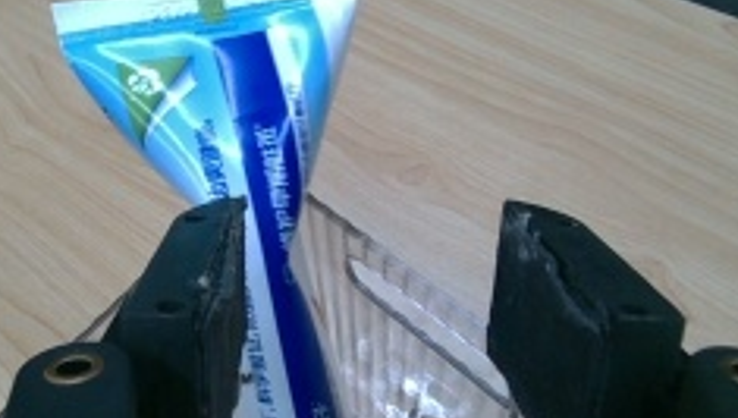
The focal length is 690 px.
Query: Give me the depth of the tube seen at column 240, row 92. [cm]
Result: 12.7 cm
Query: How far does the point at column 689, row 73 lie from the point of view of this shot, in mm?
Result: 341 mm
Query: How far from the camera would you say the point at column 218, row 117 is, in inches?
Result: 5.0 in
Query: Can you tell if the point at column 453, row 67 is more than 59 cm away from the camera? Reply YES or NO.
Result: NO
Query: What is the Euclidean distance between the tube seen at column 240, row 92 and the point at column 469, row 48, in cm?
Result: 25.1 cm
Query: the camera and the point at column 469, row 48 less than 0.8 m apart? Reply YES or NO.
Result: YES
